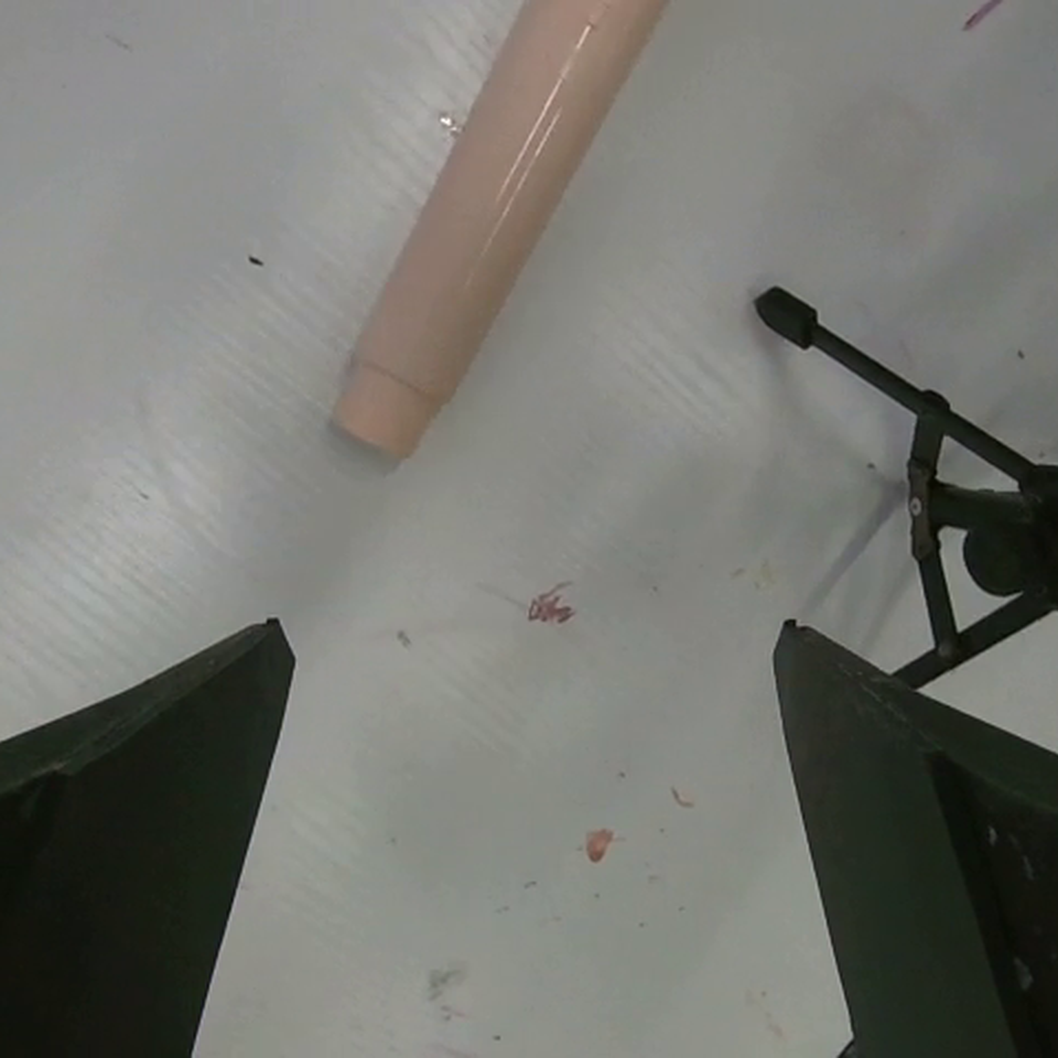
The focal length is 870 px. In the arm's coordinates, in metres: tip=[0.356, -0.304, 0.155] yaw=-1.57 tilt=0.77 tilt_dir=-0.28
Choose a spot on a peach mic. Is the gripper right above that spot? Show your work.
Peach mic: at (499, 208)
Going straight down, the gripper lands at: (438, 541)
Offset right in the picture ≈ 0.015 m
Offset up in the picture ≈ 0.097 m
Picture right, in the arm's axes = (cos(yaw), sin(yaw)) = (cos(-1.57), sin(-1.57)) = (0.001, -1.000)
Picture up, in the arm's axes = (-sin(yaw), cos(yaw)) = (1.000, 0.001)
Move = offset right × picture right + offset up × picture up = 0.015 × (0.001, -1.000) + 0.097 × (1.000, 0.001) = (0.097, -0.015) m
Goal = tip + move = (0.356, -0.304) + (0.097, -0.015) = (0.453, -0.319) m
Length of the move = √(0.097² + (-0.015)²) = 0.098 m
Lined up (within 0.02 m)? 0.098 ≥ 0.02, so no
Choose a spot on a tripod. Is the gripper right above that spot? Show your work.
Tripod: at (1003, 521)
Going straight down, the gripper lands at: (438, 541)
Offset right in the picture ≈ 0.151 m
Offset up in the picture ≈ 0.011 m
Picture right, in the arm's axes = (cos(yaw), sin(yaw)) = (cos(-1.57), sin(-1.57)) = (0.001, -1.000)
Picture up, in the arm's axes = (-sin(yaw), cos(yaw)) = (1.000, 0.001)
Move = offset right × picture right + offset up × picture up = 0.151 × (0.001, -1.000) + 0.011 × (1.000, 0.001) = (0.011, -0.151) m
Goal = tip + move = (0.356, -0.304) + (0.011, -0.151) = (0.367, -0.455) m
Length of the move = √(0.011² + (-0.151)²) = 0.151 m
Lined up (within 0.02 m)? 0.151 ≥ 0.02, so no
